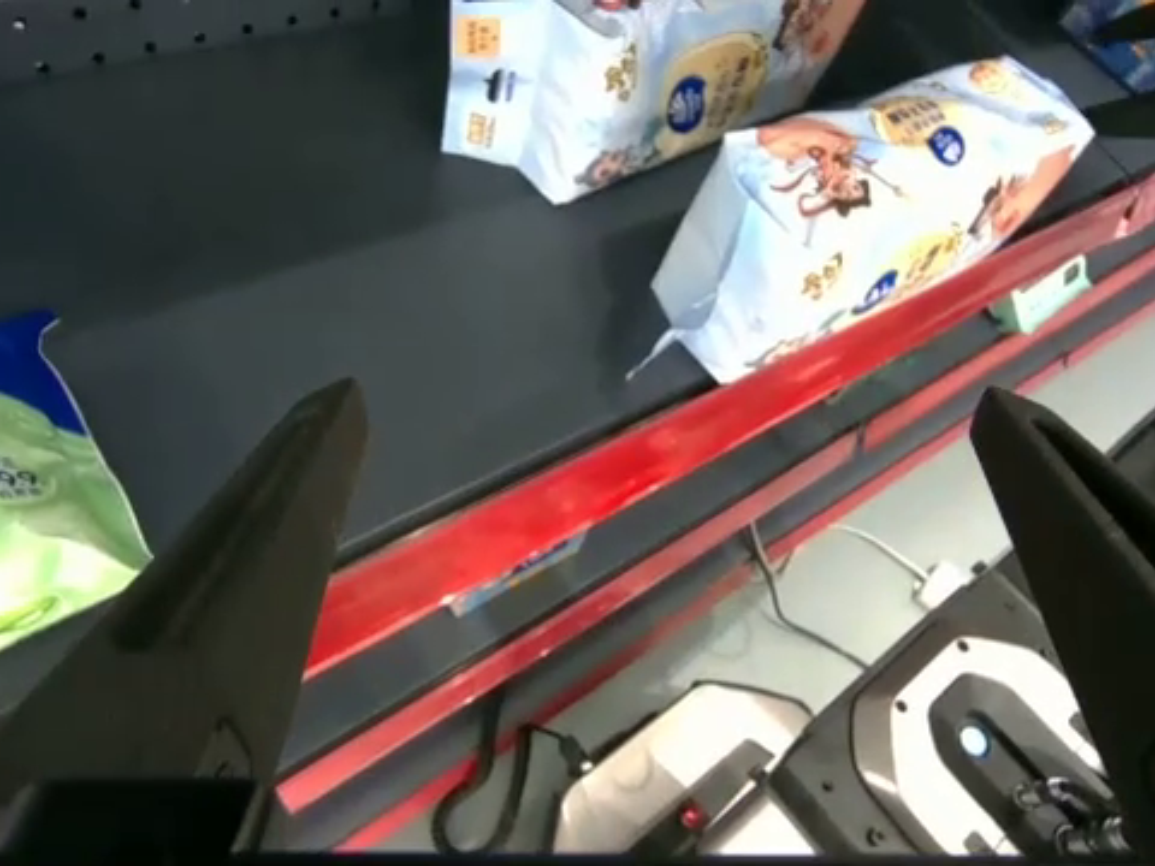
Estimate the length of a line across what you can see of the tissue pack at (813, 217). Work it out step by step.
Actual span: about 23.5 cm
Edge pixels: (655, 292), (1065, 100)
Span in pixels = sqrt((1065 - 655)^2 + (292 - 100)^2) = 453 px
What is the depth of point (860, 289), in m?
0.37
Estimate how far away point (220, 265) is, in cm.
36.5
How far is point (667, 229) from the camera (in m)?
0.44
